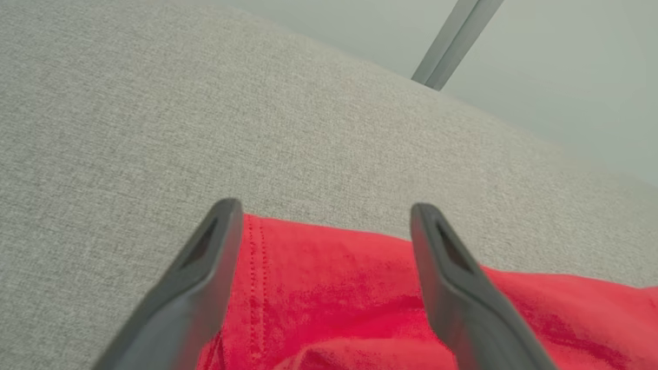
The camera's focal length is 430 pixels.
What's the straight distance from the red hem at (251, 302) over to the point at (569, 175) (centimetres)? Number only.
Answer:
36.4
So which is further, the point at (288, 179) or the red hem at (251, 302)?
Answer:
point at (288, 179)
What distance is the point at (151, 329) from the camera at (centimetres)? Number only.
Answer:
7.0
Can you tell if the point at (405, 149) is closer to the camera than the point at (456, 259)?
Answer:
nope
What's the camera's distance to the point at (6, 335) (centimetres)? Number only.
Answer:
13.5
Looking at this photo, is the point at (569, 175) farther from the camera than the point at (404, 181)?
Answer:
yep
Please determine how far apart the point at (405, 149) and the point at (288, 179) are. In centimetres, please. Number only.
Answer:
11.0
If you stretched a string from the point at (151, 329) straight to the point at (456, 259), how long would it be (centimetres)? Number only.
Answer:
6.2
